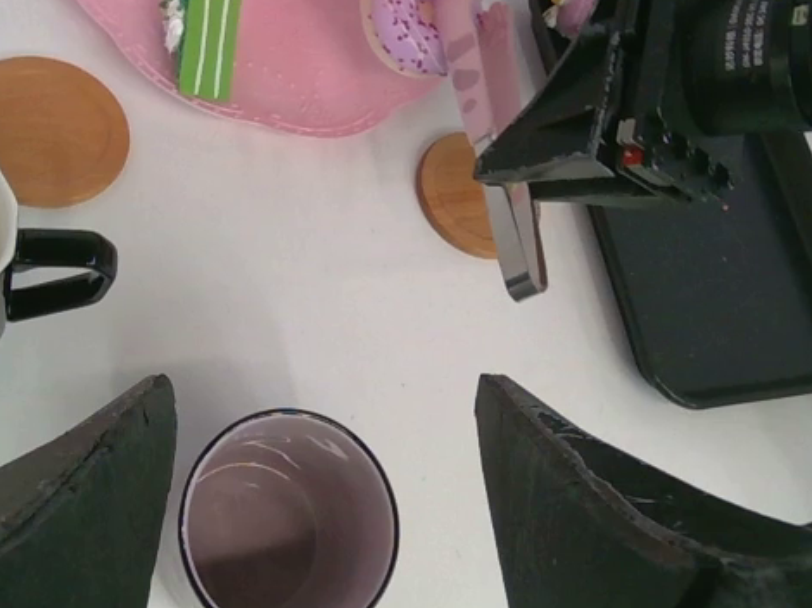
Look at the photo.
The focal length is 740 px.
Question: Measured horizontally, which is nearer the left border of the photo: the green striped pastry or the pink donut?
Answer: the green striped pastry

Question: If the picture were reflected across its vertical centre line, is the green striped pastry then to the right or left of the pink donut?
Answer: right

